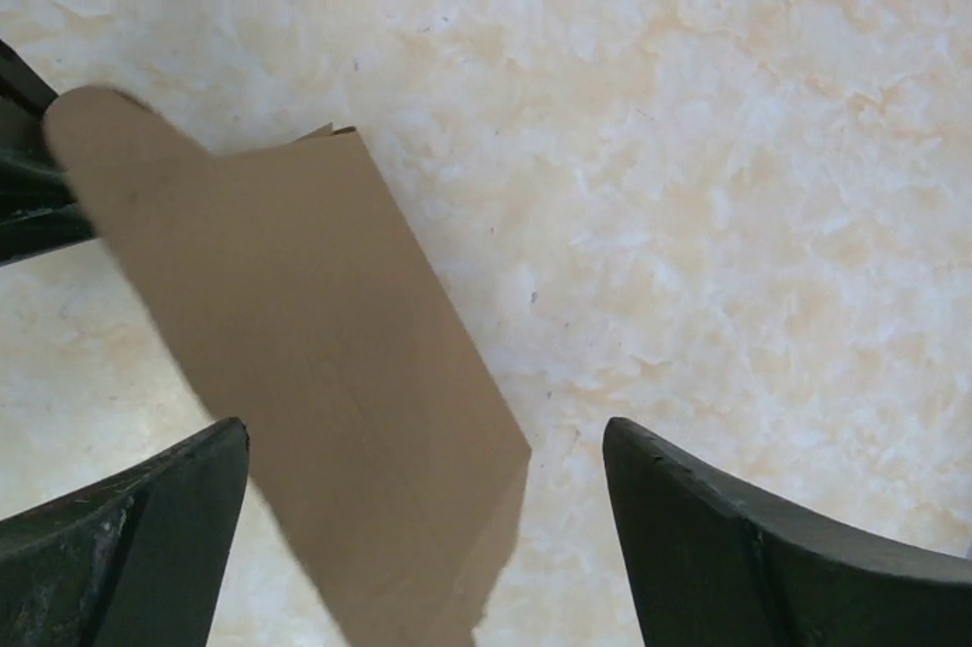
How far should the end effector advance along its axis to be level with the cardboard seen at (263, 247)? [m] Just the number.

0.087

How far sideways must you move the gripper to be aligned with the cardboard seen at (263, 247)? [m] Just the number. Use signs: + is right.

-0.059

